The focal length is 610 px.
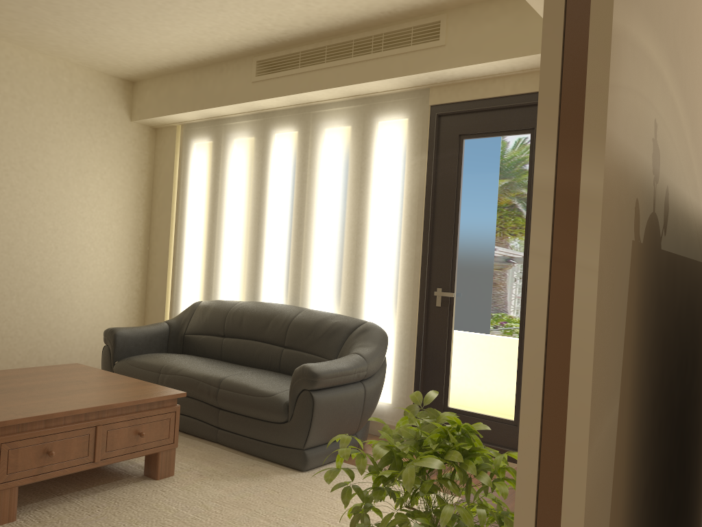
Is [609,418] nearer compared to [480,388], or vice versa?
[609,418]

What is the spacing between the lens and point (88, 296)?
19.4 feet

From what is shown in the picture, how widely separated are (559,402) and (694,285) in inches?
40.2

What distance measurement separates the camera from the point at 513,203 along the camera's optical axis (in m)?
4.08

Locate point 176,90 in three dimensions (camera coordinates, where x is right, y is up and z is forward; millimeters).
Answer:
(-1651, 1631, 5752)

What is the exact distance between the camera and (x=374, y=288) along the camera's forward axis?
15.2ft

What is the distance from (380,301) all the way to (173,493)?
203cm

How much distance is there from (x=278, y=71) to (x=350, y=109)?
85 centimetres

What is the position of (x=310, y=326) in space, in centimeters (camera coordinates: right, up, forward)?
(-30, -47, 449)

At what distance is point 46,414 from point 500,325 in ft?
9.03

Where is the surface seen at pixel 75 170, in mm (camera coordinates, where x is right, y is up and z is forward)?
(-2599, 877, 5741)

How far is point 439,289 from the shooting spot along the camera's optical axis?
4.35m

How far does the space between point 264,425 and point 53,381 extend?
1.27 meters

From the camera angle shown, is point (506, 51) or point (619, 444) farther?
point (506, 51)

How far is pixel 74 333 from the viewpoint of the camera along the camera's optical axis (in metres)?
5.80

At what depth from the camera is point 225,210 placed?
568 cm

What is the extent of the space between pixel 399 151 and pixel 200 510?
2802 millimetres

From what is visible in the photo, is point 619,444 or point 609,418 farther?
point 619,444

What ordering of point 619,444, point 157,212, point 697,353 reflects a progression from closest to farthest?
point 619,444, point 697,353, point 157,212

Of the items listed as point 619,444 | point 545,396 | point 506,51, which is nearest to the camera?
point 545,396

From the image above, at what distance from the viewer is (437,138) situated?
4403 millimetres

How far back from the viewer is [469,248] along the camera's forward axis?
168 inches

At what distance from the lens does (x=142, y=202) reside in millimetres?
6330
